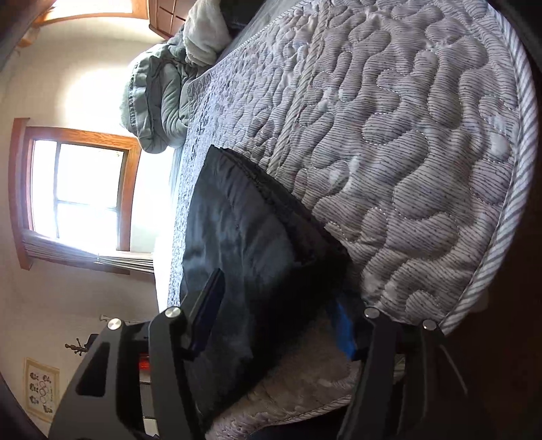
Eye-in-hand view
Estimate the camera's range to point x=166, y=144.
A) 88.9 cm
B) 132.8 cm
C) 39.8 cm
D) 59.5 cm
A)
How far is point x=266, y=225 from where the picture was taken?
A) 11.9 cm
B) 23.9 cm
A)
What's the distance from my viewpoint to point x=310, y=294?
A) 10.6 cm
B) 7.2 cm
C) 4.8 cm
A)
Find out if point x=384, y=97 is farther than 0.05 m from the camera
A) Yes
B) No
A)
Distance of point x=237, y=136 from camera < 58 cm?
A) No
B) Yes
B)
